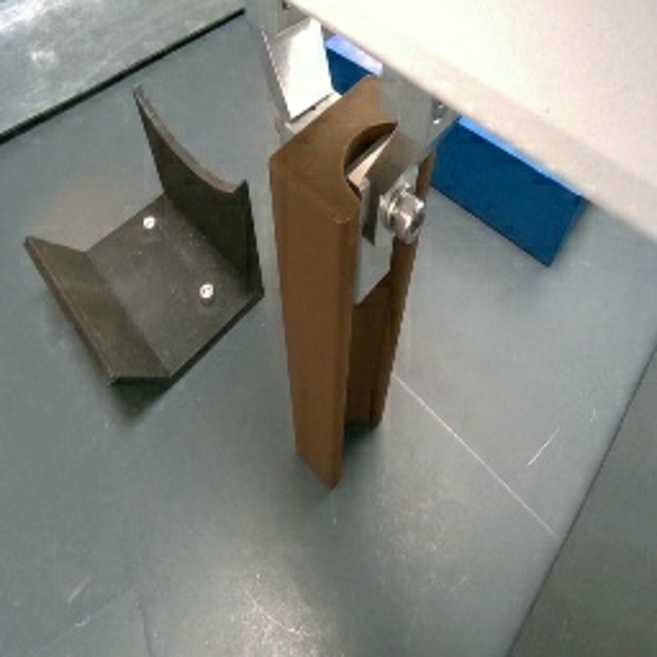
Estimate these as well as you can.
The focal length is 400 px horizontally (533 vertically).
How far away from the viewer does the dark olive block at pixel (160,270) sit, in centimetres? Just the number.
29.1
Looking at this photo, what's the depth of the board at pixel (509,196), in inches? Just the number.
11.4
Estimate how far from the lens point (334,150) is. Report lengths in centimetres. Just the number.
12.2
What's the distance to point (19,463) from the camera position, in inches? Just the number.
9.2
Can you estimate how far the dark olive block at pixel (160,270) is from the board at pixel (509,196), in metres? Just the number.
0.257
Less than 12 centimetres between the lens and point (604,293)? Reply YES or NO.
NO
